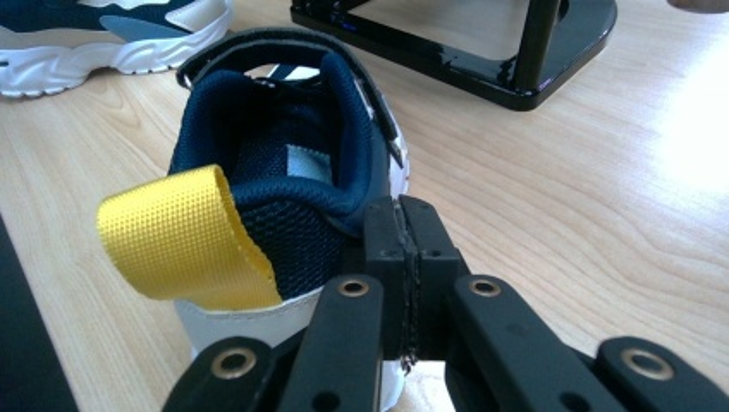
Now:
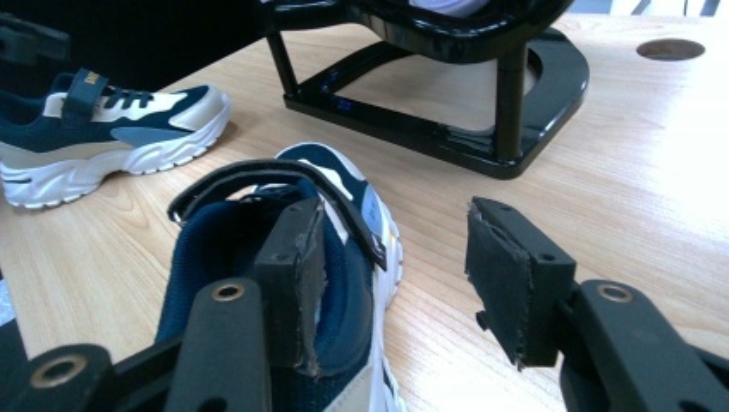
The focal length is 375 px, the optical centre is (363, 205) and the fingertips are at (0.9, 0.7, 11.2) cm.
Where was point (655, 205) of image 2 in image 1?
[665, 147]
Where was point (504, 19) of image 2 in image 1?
out of view
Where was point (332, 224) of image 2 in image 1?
[361, 98]
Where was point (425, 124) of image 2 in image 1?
[441, 48]
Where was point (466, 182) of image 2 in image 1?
[479, 110]
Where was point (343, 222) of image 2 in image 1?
[366, 105]
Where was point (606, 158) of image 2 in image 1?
[623, 100]
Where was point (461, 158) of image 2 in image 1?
[476, 85]
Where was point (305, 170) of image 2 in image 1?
[332, 45]
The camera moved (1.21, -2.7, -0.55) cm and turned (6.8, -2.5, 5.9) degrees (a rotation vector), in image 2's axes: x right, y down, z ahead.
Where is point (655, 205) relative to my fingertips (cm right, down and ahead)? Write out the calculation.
Match in image 1: (665, 147)
Lens distortion: small
With the camera's turn undone = (665, 147) rotated by (-6.8, 2.5, -5.9) degrees = (682, 159)
Shift in y = 159 - 205 = -46 px
Pixels from centre = 159 - 205 = -46 px
Depth = (focal length * move down - pixels from centre * move ahead) / shift = (375 * (-2.7) - (-46) * (-0.55)) / (-46) = (-1012.5 - 25.3) / (-46) = -1037.8 / (-46) = 22.6 cm
Right of the camera ~ 17.8 cm
Down from the camera ~ 0.0 cm
From the fingertips = (right, down, depth) - fingertips = (17.8, 0.0, 22.6) - (0.9, 0.7, 11.2) = (16.9, -0.7, 11.4) cm
Between the fingers? no
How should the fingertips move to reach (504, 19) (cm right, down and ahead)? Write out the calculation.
Match in image 1: out of view, so can't triangulate
Estimated depth ~ 19.5 cm
Right of the camera = (x - centre x) * depth / focal length = (504 - 363) * 19.5 / 375 = 7.3 cm
Down from the camera = (y - centre y) * depth / focal length = (19 - 205) * 19.5 / 375 = -9.7 cm
From the fingertips = (right, down, depth) - fingertips = (7.3, -9.7, 19.5) - (0.9, 0.7, 11.2) = (6.4, -10.4, 8.3) cm
Between the fingers? no
